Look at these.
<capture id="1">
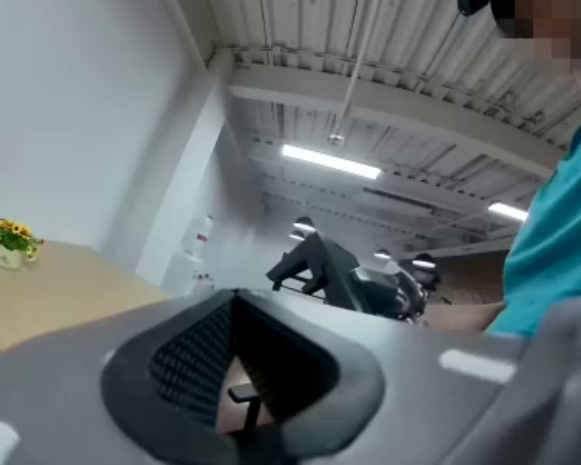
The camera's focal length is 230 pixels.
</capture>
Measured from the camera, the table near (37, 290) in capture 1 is 45.3 cm away.
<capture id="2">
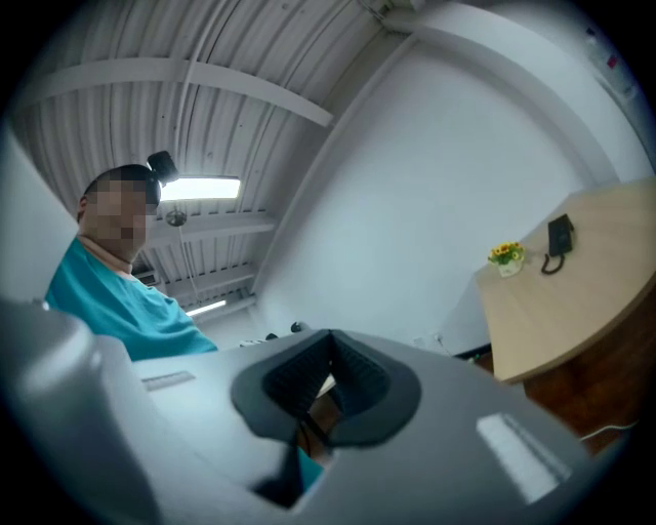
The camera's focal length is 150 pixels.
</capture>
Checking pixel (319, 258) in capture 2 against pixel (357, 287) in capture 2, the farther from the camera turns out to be pixel (319, 258) in capture 2.
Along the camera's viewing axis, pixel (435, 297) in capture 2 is 109.6 cm out.
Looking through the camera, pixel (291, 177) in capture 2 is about 172.1 cm away.
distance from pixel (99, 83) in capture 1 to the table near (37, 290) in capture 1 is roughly 106.1 cm
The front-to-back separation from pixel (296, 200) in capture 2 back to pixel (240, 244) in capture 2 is 73.1 cm.
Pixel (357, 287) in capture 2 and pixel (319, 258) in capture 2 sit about 58.5 cm from each other.
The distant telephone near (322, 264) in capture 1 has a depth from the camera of 29.7 cm.
